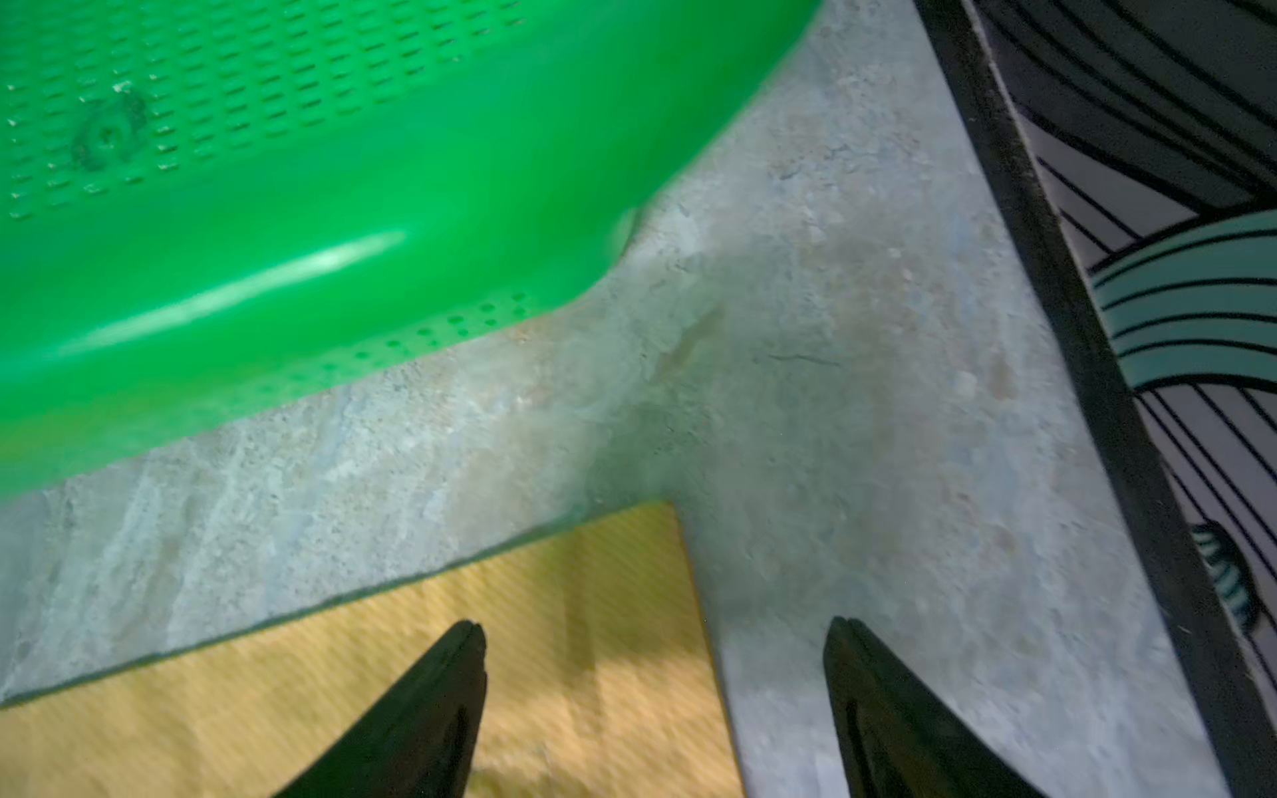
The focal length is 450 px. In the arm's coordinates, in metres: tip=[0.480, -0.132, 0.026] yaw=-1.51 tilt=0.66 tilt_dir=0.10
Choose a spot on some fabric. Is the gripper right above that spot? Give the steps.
Fabric: at (605, 719)
Spot straight below the gripper: (649, 621)
Offset right in the image ~ -0.011 m
Offset up in the image ~ -0.022 m
Image right, in the arm's axes = (cos(yaw), sin(yaw)) = (cos(-1.51), sin(-1.51)) = (0.061, -0.998)
Image up, in the arm's axes = (-sin(yaw), cos(yaw)) = (0.998, 0.061)
Move = offset right * image right + offset up * image up = -0.011 * (0.061, -0.998) + (-0.022) * (0.998, 0.061) = (-0.023, 0.010) m
Goal = tip + move = (0.480, -0.132) + (-0.023, 0.010) = (0.457, -0.122) m
Length of the move = sqrt((-0.023)**2 + 0.010**2) = 0.025 m
Lined up (within 0.02 m)? 0.025 >= 0.02, so no
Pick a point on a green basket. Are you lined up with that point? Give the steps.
Green basket: at (210, 120)
Spot straight below the gripper: (649, 621)
Offset right in the image ~ -0.140 m
Offset up in the image ~ 0.137 m
Image right, in the arm's axes = (cos(yaw), sin(yaw)) = (cos(-1.51), sin(-1.51)) = (0.061, -0.998)
Image up, in the arm's axes = (-sin(yaw), cos(yaw)) = (0.998, 0.061)
Move = offset right * image right + offset up * image up = -0.140 * (0.061, -0.998) + 0.137 * (0.998, 0.061) = (0.128, 0.148) m
Goal = tip + move = (0.480, -0.132) + (0.128, 0.148) = (0.608, 0.016) m
Length of the move = sqrt(0.128**2 + 0.148**2) = 0.196 m
Lined up (within 0.02 m)? 0.196 >= 0.02, so no
